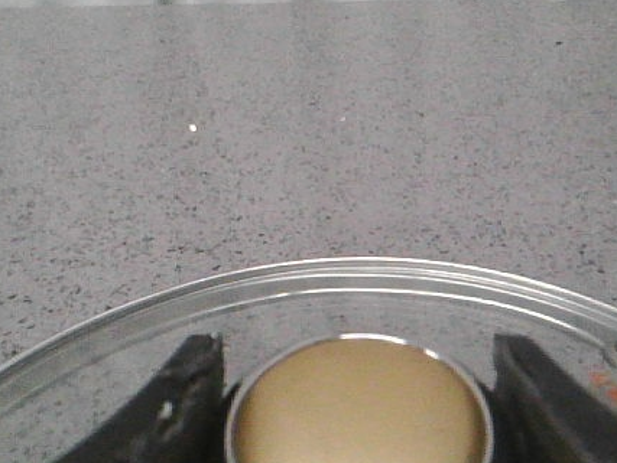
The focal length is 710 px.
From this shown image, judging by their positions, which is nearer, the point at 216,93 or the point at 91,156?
the point at 91,156

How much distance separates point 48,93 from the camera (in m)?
0.410

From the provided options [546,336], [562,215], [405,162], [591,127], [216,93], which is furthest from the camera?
[216,93]

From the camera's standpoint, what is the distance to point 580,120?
13.97 inches

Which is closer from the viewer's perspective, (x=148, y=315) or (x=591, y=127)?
(x=148, y=315)

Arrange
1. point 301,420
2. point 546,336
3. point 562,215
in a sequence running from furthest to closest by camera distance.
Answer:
point 562,215 → point 546,336 → point 301,420

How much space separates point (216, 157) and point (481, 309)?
0.507ft

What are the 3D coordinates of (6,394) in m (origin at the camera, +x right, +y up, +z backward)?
(-0.086, -0.046, -0.212)

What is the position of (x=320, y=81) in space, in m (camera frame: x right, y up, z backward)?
(0.007, 0.087, -0.412)

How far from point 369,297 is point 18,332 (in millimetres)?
114

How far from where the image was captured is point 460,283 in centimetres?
24.0

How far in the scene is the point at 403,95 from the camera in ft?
1.278

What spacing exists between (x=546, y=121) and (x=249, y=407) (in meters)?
0.291

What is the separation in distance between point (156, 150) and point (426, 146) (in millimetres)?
129

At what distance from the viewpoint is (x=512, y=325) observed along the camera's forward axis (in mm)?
225

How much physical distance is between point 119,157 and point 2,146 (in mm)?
60

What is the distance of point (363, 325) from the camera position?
231 mm

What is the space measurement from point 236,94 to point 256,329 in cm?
19.9

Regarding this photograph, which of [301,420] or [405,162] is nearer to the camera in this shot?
[301,420]

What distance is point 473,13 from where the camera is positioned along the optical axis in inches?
20.04

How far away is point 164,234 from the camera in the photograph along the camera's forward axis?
0.282 metres

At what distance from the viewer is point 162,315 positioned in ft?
0.774

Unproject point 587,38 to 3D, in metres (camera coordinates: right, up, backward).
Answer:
(0.183, 0.127, -0.458)
